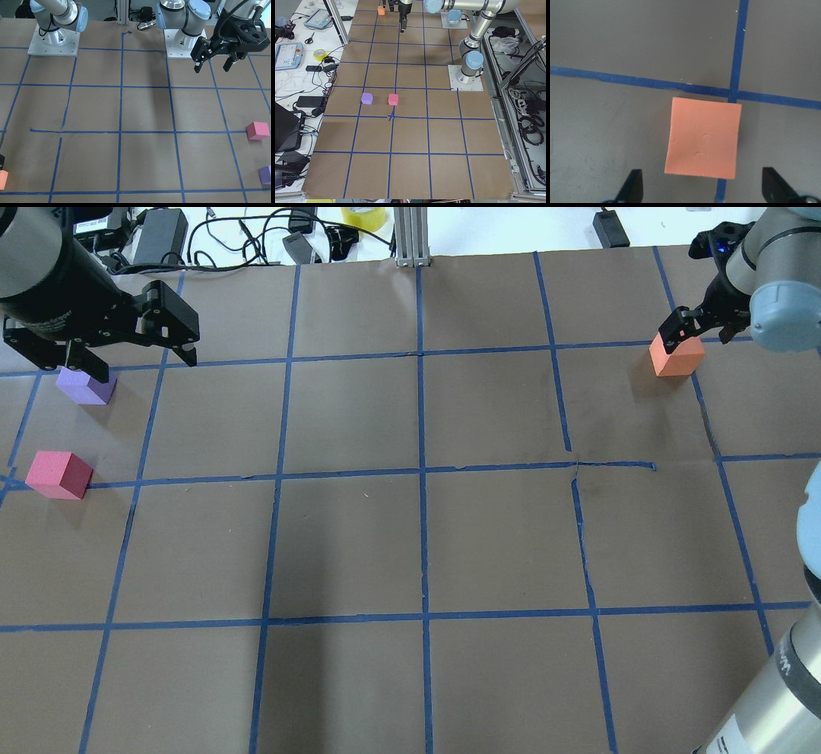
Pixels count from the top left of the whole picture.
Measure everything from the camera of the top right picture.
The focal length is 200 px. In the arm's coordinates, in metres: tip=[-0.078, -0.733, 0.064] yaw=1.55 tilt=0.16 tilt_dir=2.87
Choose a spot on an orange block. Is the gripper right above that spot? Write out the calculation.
Orange block: at (703, 137)
Where the gripper would land: (700, 173)
Offset right in the picture ≈ 0.002 m
Offset up in the picture ≈ 0.029 m
Picture right, in the arm's axes = (cos(yaw), sin(yaw)) = (cos(1.55), sin(1.55)) = (0.021, 1.000)
Picture up, in the arm's axes = (-sin(yaw), cos(yaw)) = (-1.000, 0.021)
Move = offset right × picture right + offset up × picture up = 0.002 × (0.021, 1.000) + 0.029 × (-1.000, 0.021) = (-0.029, 0.003) m
Target = tip + move = (-0.078, -0.733) + (-0.029, 0.003) = (-0.107, -0.730) m
Length of the move = √((-0.029)² + 0.003²) = 0.029 m
Lined up (within 0.02 m)? 0.029 ≥ 0.02, so no
